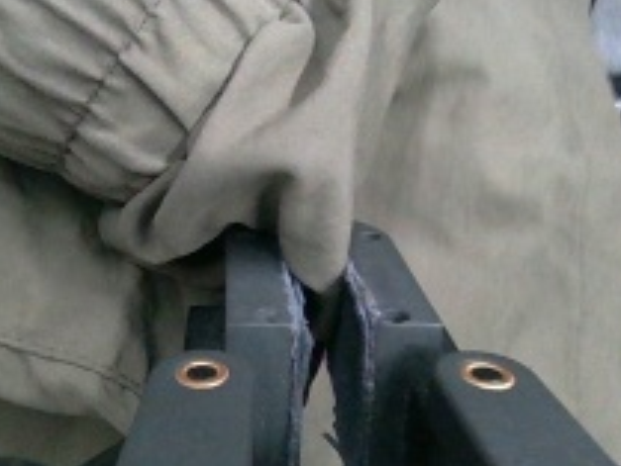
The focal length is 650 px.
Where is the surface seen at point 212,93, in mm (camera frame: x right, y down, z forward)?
(-14, -19, 87)

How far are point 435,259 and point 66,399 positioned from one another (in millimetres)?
103

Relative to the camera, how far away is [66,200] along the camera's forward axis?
0.358 feet

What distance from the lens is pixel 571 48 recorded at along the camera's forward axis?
215 mm

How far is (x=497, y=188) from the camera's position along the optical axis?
0.18 meters

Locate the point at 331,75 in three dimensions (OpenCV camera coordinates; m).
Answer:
(0.003, -0.022, 0.091)

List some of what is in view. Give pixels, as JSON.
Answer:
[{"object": "gathered elastic band", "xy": [60, 22]}]

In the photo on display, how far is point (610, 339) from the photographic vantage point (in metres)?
0.17

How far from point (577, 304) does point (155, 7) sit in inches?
5.19

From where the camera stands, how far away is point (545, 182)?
0.18 meters

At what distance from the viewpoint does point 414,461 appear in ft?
0.25

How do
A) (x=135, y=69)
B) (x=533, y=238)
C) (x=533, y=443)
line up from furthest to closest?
(x=533, y=238)
(x=135, y=69)
(x=533, y=443)

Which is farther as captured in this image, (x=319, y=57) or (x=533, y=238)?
(x=533, y=238)

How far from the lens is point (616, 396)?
16.1 cm

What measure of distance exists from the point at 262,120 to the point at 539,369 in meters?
0.10

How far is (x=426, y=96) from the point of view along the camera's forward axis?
18.7cm

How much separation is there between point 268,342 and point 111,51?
4.3 centimetres

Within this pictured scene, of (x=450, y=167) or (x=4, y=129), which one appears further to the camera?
(x=450, y=167)
